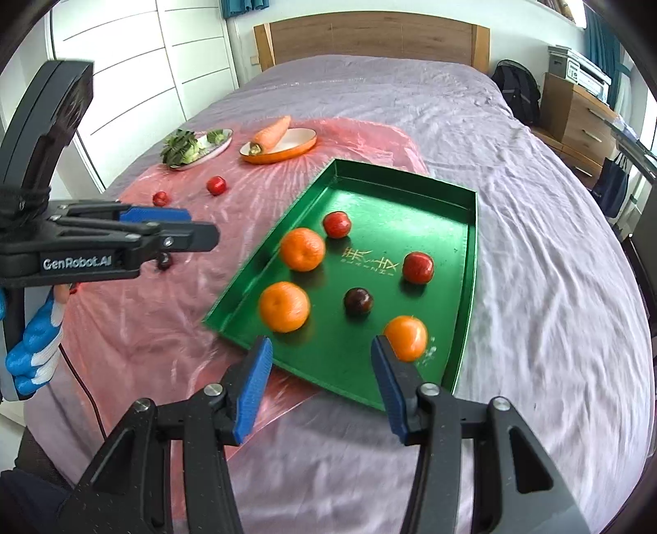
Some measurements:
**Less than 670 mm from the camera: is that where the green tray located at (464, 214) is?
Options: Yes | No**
Yes

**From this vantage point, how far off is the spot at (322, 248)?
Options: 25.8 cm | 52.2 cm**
25.8 cm

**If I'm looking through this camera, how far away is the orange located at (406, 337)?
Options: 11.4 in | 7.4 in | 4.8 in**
7.4 in

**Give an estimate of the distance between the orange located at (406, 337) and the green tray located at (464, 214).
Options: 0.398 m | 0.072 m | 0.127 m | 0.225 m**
0.225 m

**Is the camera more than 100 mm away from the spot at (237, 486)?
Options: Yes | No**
Yes

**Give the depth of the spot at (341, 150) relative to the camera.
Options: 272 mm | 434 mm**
434 mm

